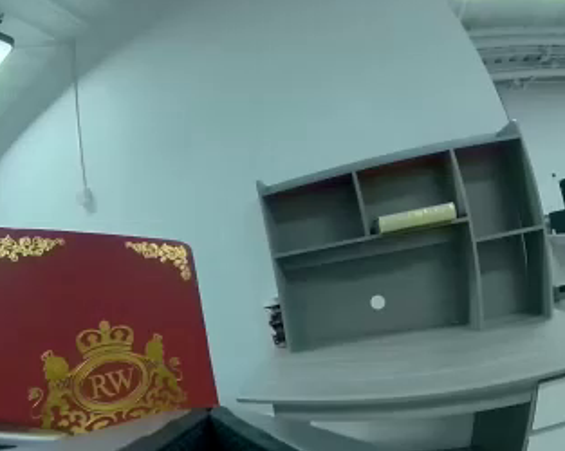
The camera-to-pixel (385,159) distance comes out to 75.6cm.
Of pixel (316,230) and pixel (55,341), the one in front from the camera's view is pixel (55,341).
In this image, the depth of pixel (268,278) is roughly 92.8cm.
